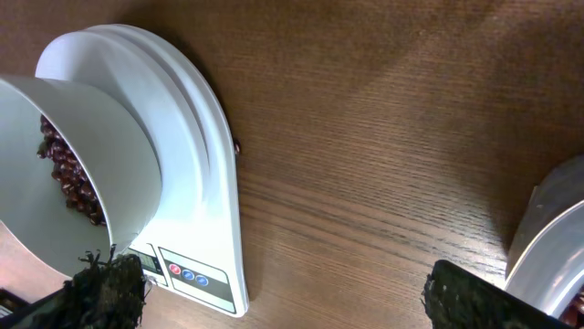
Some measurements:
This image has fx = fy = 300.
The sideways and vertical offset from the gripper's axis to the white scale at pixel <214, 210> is 4.9 cm left and 3.7 cm down.
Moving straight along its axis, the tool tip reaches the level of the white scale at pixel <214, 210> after 9.2 cm.
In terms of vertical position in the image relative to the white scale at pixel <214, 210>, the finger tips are further down.
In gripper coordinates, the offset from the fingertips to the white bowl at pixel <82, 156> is 8.9 cm left, 2.1 cm up and 4.4 cm forward.
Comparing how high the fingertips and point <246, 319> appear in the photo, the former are higher.
